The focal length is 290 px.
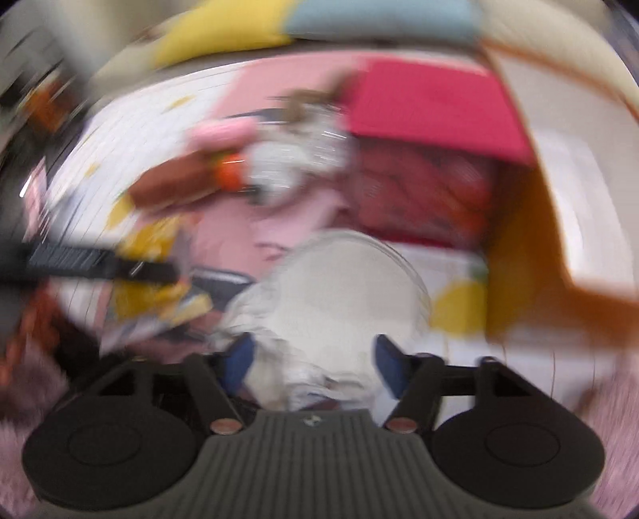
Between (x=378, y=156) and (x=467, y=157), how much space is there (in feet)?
0.20

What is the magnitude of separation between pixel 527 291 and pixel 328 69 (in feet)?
1.55

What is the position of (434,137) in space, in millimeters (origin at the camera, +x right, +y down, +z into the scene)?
(71, -78, 155)

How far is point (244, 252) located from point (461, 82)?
0.25m

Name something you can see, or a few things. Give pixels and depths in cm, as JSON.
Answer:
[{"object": "white cloth bag", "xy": [319, 375], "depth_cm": 19.3}]

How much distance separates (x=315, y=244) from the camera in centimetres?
26.7

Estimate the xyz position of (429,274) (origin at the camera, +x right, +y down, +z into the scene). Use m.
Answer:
(0.098, 0.004, 0.244)

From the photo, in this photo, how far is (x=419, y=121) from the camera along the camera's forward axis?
163 millimetres

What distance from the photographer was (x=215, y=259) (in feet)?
0.96

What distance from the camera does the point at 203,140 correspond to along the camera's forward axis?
27.7 centimetres

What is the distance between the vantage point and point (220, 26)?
512 millimetres

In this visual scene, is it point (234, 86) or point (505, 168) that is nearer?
point (505, 168)

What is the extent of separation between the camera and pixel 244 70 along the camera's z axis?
0.49 meters

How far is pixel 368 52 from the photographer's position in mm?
448

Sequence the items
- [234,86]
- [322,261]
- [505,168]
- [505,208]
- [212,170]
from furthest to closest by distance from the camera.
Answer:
[234,86], [212,170], [322,261], [505,208], [505,168]

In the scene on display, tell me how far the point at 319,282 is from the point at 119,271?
157 mm

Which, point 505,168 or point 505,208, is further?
point 505,208

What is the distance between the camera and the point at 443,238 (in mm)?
242
